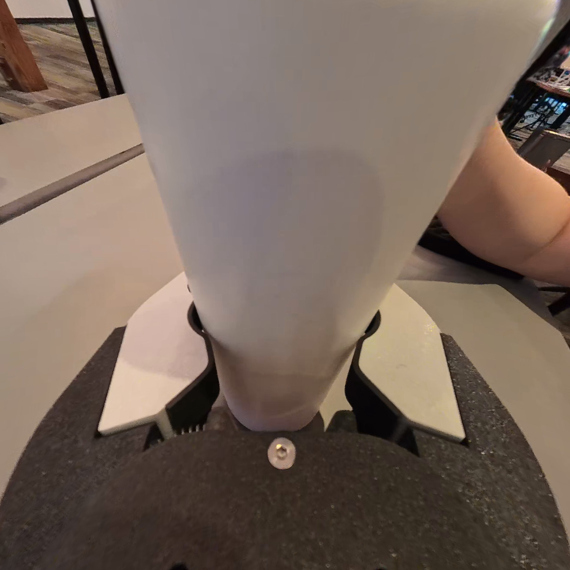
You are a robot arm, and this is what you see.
> please estimate depth for the point at x=148, y=251
Give it in mm.
The depth at the point at x=148, y=251 is 237mm.
> please estimate depth for the point at x=76, y=164
Give it in mm.
The depth at the point at x=76, y=164 is 303mm.
> please estimate depth for the point at x=12, y=23
Give it in mm.
The depth at the point at x=12, y=23 is 1721mm.
> please estimate depth for the point at x=169, y=311
Give it in mm.
The depth at the point at x=169, y=311 is 92mm.
